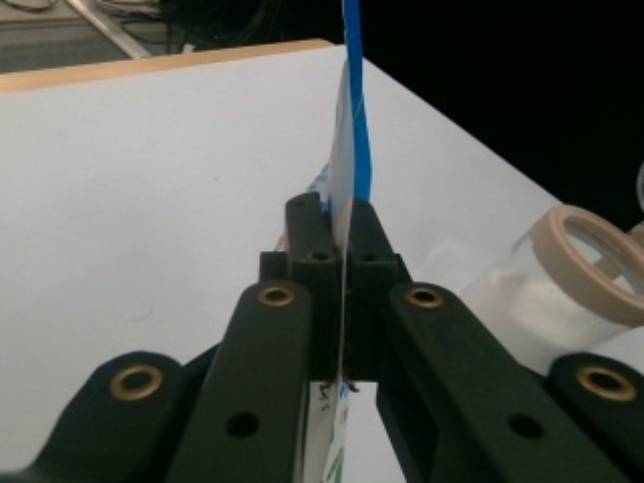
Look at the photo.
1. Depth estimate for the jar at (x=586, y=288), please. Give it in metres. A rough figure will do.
About 0.24 metres from the camera.
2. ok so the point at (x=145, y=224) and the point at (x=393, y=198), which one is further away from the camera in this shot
The point at (x=393, y=198) is the farther one.
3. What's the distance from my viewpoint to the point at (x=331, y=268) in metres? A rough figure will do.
It's roughly 0.09 metres from the lens.
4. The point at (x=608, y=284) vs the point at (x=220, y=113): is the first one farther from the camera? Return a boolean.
False
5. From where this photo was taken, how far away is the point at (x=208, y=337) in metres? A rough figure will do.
It's roughly 0.23 metres from the lens.
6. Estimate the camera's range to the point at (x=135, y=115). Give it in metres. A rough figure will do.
Its depth is about 0.32 metres.
